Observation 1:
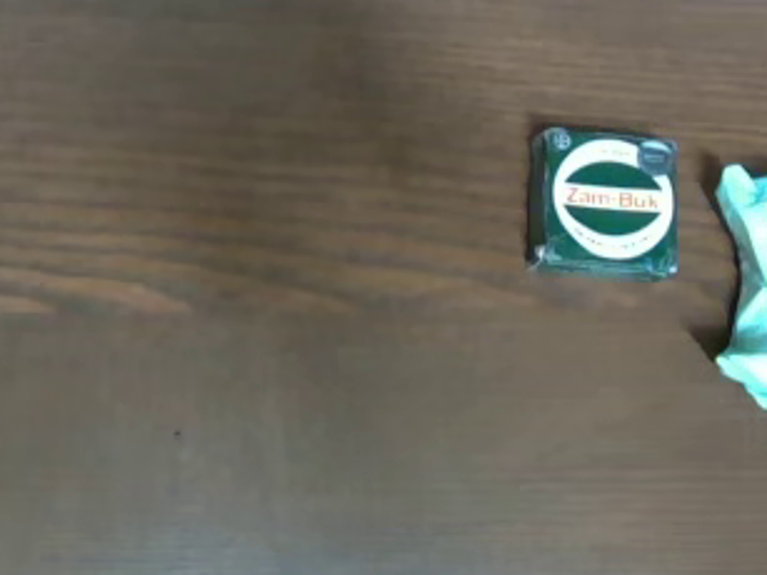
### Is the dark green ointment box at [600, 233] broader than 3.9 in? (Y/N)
N

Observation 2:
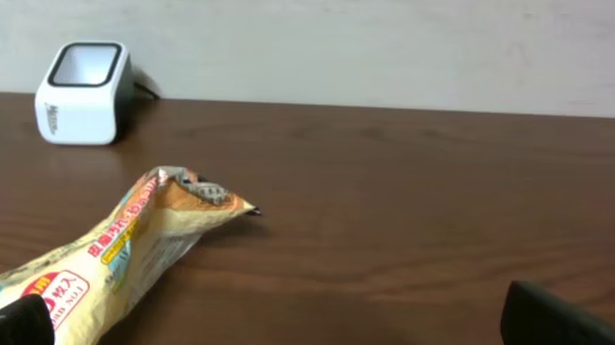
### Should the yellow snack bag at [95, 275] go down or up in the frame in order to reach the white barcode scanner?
up

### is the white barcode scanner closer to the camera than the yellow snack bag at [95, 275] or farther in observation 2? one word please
farther

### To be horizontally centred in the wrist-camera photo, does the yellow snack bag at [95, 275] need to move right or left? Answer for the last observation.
right

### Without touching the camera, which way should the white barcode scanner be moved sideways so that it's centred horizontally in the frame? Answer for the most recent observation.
right

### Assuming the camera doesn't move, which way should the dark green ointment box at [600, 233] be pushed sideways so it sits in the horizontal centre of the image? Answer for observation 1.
left

